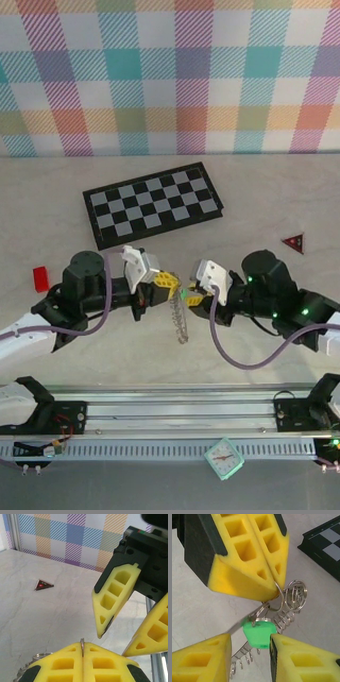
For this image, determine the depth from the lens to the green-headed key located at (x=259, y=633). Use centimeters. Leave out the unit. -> 11
